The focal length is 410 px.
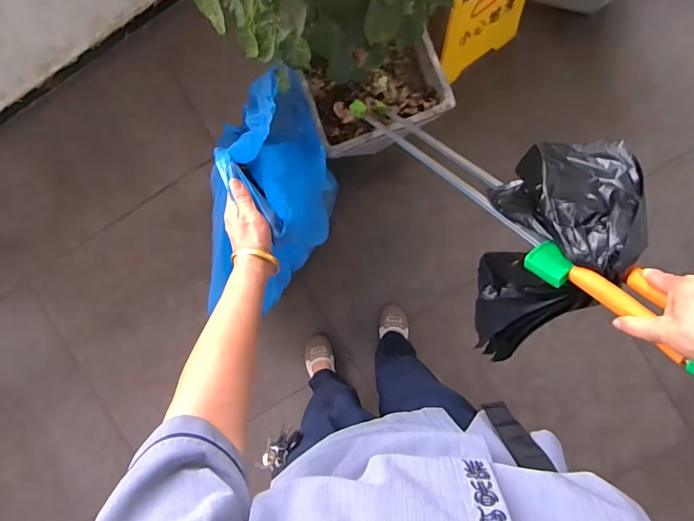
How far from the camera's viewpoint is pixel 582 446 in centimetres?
124.1

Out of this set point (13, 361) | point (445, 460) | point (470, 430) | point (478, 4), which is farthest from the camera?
point (13, 361)

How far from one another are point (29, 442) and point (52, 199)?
2.544ft

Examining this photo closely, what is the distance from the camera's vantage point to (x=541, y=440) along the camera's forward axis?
1.604ft

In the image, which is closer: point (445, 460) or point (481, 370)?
point (445, 460)

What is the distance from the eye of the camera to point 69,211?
49.95 inches

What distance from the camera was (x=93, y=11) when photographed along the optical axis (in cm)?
114.8

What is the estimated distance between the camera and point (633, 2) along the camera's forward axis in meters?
1.24

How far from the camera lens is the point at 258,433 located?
1.21 m

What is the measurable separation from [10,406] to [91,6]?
4.011 feet

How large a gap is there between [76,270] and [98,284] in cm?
7.3

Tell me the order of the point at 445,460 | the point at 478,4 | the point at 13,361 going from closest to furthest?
the point at 445,460, the point at 478,4, the point at 13,361

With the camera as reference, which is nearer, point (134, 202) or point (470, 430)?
point (470, 430)

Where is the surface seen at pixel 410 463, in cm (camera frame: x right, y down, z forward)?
(4.7, 15.1, 30.5)

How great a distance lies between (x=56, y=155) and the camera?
123.0cm

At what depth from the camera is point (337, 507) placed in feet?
0.91

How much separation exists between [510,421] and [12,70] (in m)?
1.48

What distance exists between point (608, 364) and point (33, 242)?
181.7cm

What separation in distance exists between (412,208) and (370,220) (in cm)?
12.9

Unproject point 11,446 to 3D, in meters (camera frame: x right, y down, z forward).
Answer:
(-1.051, 0.581, 1.230)

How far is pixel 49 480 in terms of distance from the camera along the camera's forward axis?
4.320ft

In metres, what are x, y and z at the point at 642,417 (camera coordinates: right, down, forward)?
(0.875, 0.467, 1.254)

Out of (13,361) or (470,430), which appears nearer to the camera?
(470,430)
